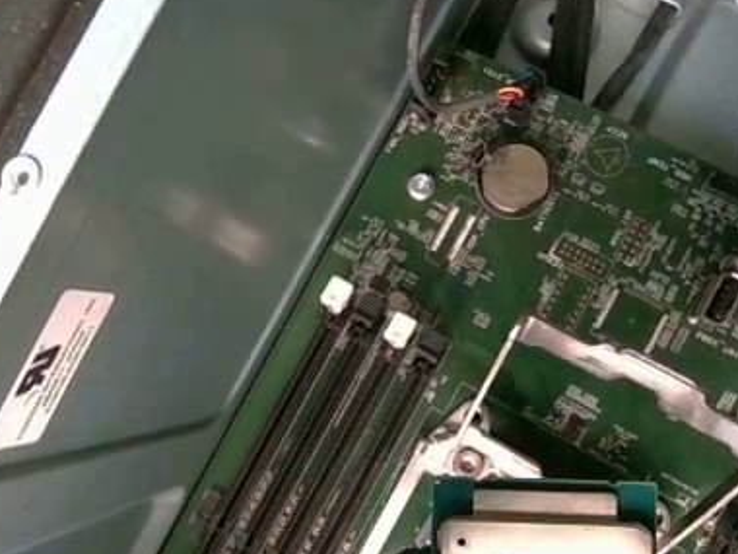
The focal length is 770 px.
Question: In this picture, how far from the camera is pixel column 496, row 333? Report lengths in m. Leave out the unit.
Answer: 0.223

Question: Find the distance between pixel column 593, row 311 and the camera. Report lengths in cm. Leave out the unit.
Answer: 21.9

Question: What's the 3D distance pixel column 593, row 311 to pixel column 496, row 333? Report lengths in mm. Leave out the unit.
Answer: 28

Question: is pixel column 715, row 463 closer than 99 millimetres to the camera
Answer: No

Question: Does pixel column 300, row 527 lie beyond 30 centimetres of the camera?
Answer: No

